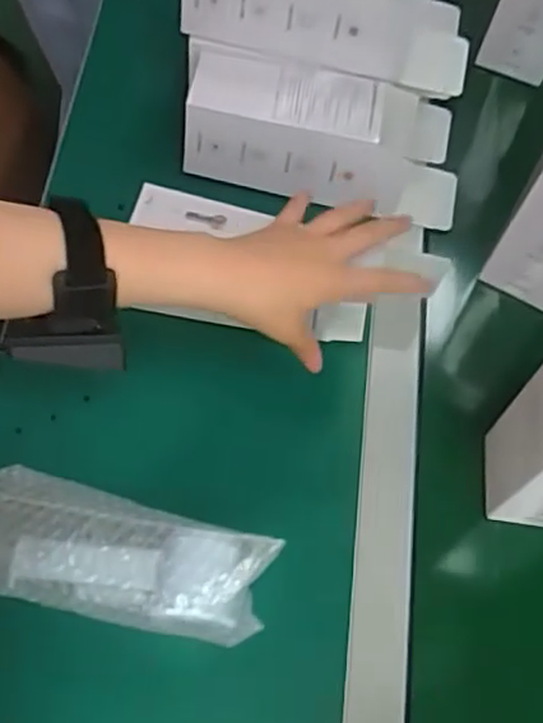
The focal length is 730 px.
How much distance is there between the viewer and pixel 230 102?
623 mm

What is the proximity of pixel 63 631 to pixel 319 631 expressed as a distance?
18.5cm

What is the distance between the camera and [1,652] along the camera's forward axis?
47.2 cm

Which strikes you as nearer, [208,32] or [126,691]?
[126,691]

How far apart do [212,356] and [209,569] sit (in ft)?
0.69

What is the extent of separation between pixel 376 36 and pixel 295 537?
1.379ft

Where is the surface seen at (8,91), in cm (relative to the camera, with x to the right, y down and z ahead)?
(-48.4, -48.6, 141.0)

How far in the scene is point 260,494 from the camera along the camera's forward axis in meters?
0.56

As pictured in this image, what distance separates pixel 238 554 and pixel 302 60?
0.44 metres

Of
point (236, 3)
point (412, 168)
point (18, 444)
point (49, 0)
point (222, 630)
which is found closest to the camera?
point (222, 630)

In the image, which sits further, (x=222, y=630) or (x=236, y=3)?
(x=236, y=3)

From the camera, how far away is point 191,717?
482 mm

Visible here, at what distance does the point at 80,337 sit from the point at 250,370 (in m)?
0.19

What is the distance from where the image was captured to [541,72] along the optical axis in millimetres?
789

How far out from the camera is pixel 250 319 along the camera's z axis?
1.509 feet

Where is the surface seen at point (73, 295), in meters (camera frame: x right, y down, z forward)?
(-0.109, -0.034, 0.405)

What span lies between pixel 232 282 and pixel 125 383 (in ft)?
0.60

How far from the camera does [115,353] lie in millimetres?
448

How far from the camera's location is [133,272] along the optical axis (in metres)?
0.43

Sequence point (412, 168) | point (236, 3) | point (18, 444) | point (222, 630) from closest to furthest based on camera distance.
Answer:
point (222, 630)
point (18, 444)
point (236, 3)
point (412, 168)

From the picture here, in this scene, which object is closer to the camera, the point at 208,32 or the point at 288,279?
the point at 288,279

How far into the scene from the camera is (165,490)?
1.833 ft

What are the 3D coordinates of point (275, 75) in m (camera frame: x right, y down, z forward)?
(0.003, -0.238, 0.657)
